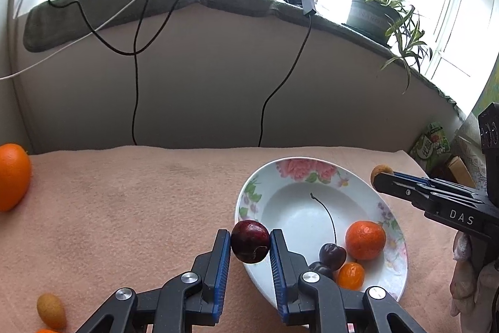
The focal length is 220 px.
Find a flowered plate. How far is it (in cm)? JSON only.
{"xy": [275, 177], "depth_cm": 21.0}
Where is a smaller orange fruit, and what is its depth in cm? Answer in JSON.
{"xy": [351, 276], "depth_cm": 15.3}
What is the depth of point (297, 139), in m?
0.47
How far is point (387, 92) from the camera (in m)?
0.45
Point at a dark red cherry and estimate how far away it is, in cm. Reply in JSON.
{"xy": [250, 241], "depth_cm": 11.1}
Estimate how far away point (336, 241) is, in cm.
20.0
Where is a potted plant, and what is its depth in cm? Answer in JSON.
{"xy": [371, 14], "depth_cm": 34.5}
